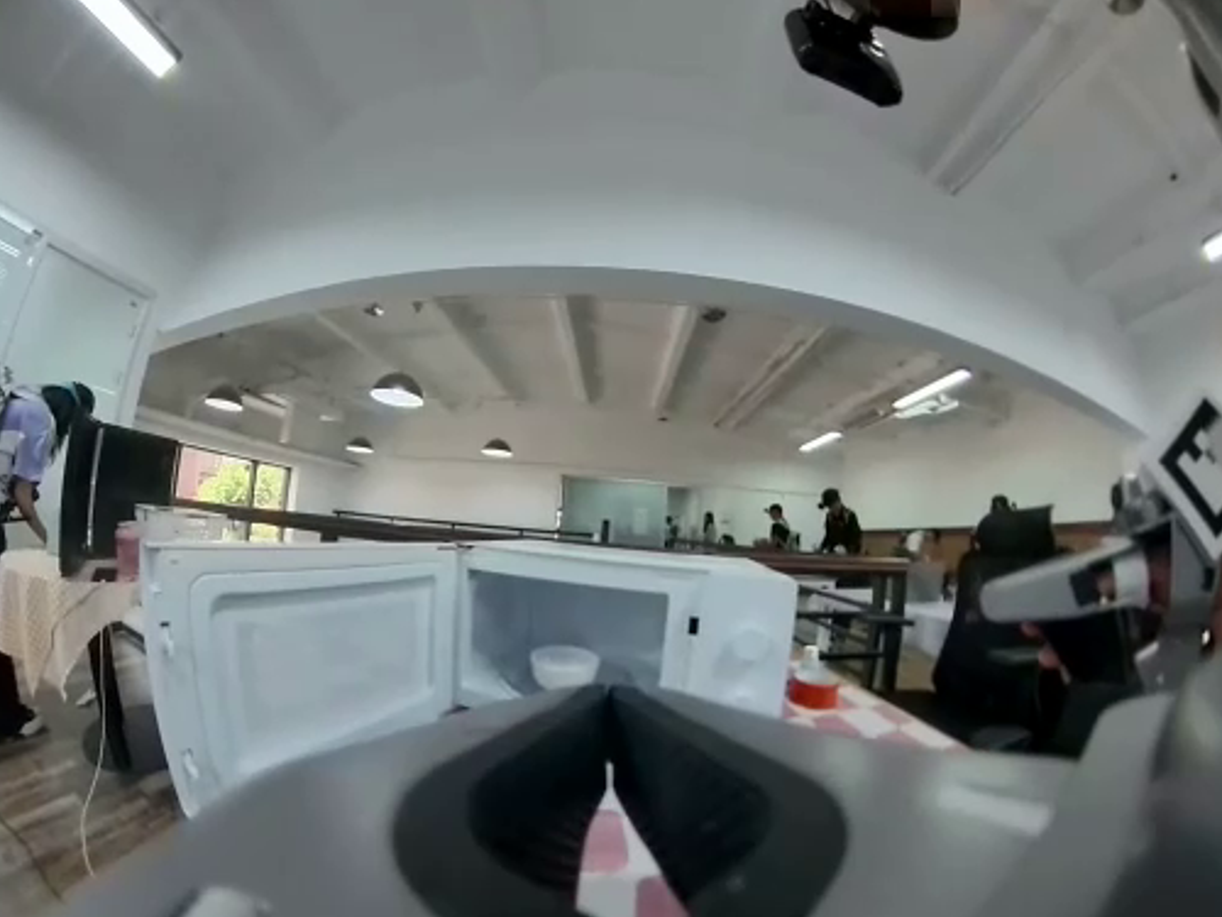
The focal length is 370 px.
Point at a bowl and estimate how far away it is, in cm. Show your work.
Position in the image: (565, 668)
Opposite edges: (531, 668), (597, 668)
Apparent span = 597 - 531 = 66 px
True span ≈ 9.2 cm
Depth = focal length × true span / apparent span = 370 × 9.2 / 66 = 51.6 cm
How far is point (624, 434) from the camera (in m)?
5.509
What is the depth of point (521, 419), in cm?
552.6
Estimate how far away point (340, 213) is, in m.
1.517
